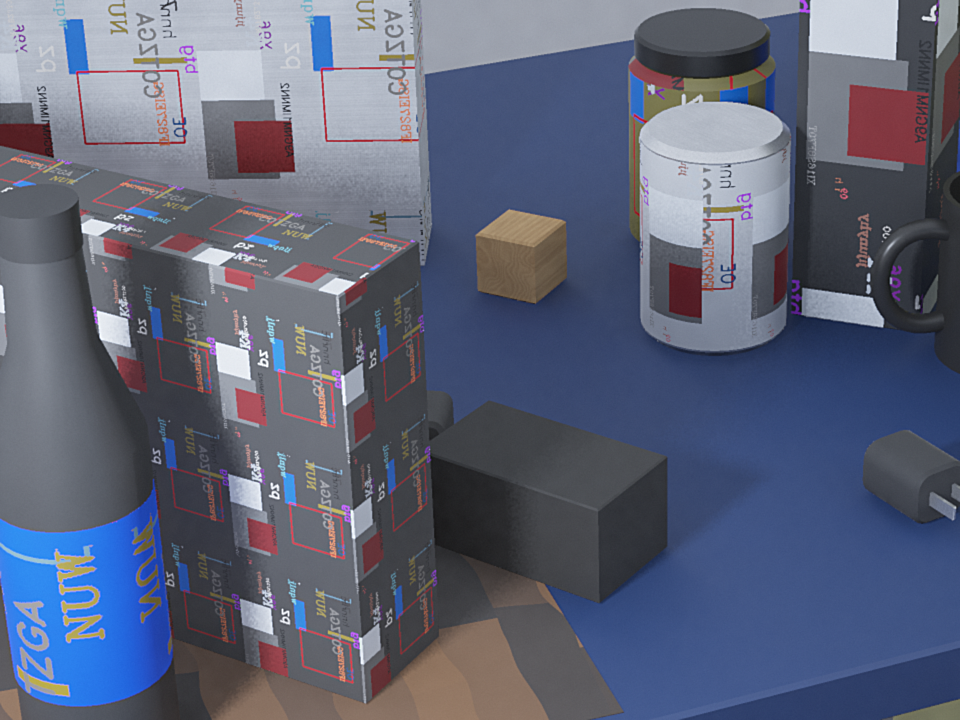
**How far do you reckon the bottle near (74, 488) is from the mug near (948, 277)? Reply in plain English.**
My estimate is 49.8cm.

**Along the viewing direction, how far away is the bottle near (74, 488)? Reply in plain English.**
I'd estimate 86.8cm.

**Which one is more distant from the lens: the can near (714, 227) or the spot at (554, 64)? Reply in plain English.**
My answer is the spot at (554, 64).

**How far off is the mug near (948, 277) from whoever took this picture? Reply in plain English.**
119.0cm or so.

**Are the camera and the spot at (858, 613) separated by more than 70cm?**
yes

